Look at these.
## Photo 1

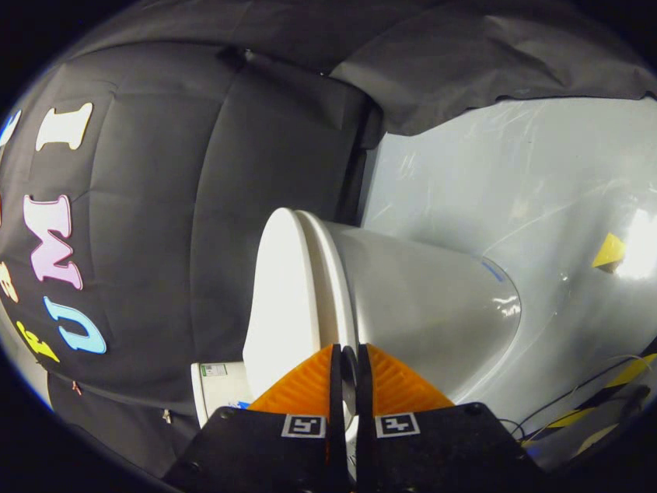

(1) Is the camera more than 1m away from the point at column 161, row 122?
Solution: nope
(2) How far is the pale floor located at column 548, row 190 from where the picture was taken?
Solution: Maybe 0.285m.
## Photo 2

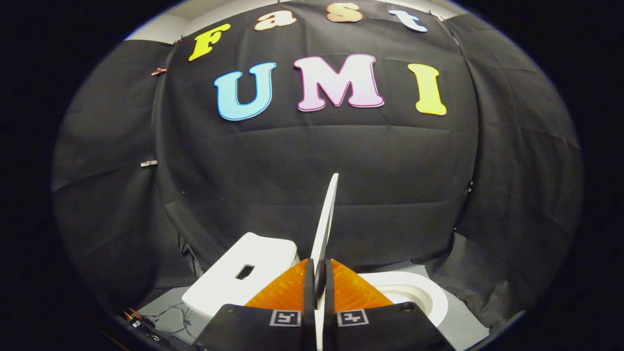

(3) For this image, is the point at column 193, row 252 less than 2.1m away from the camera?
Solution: yep
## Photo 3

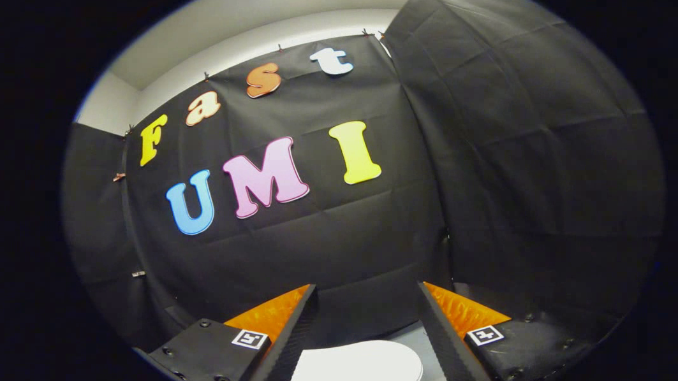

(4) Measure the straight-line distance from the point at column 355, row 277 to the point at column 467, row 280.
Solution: Looks like 0.553m.
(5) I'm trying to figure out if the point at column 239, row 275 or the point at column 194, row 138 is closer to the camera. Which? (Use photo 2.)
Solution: Looks like the point at column 239, row 275.
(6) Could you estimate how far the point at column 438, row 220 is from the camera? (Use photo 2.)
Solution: 0.789m.
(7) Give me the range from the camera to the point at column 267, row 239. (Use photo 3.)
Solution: About 0.852m from the camera.
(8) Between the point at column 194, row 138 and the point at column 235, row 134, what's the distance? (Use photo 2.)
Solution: Estimated: 0.287m.
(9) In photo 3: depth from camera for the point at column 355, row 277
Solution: About 0.856m from the camera.
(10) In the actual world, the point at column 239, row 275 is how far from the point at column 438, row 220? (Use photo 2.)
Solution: Just about 0.985m.
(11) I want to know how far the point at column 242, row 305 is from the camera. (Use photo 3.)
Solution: Looks like 0.837m.
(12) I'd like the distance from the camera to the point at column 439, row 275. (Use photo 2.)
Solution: It's about 0.810m away.
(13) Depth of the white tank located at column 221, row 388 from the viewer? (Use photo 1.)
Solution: 0.470m.
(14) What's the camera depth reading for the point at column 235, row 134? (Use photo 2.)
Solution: Maybe 0.807m.
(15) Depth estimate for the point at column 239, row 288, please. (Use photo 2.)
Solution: Looks like 0.324m.
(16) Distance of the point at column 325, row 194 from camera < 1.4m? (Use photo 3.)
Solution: yep
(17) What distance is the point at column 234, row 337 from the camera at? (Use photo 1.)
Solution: Its depth is about 0.952m.
